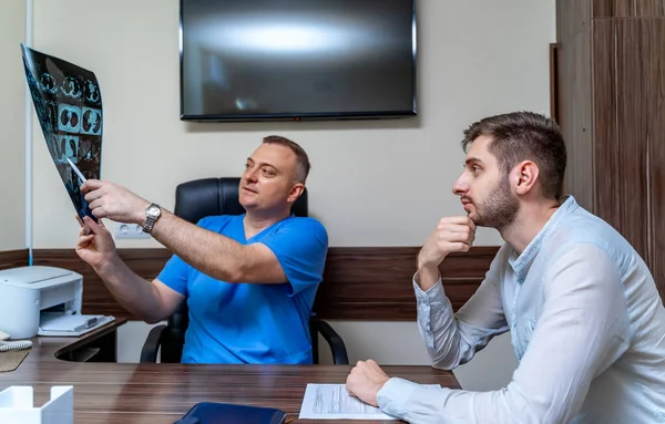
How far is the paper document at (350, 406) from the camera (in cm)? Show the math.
Edges: (298, 417), (395, 418)
Actual size ≈ 20.0 cm
Apparent size = √((395 - 298)² + (418 - 417)²) = 97 px
Focal length ≈ 540 px
Distance = focal length · actual size / apparent size = 540 · 20.0 / 97 = 111.3 cm
